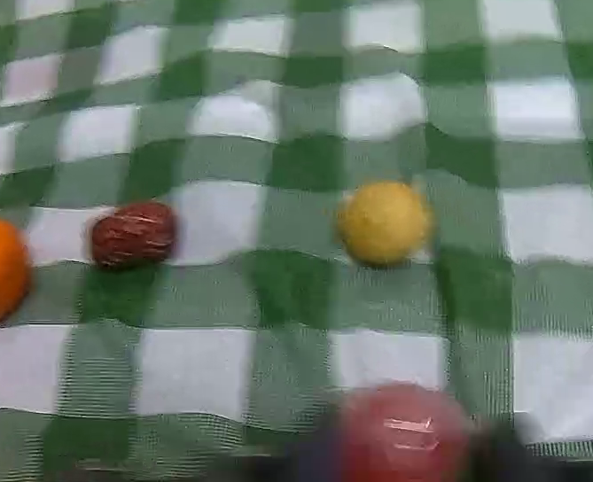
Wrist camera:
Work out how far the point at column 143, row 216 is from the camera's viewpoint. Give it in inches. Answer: Maybe 8 in.
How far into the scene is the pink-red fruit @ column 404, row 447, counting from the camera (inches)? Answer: That's 5 in.
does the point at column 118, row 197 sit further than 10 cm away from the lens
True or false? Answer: true
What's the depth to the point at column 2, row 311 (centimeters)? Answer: 20 cm, roughly.
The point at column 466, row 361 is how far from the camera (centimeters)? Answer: It's 17 cm away.
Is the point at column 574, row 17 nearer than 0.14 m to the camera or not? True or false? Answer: false
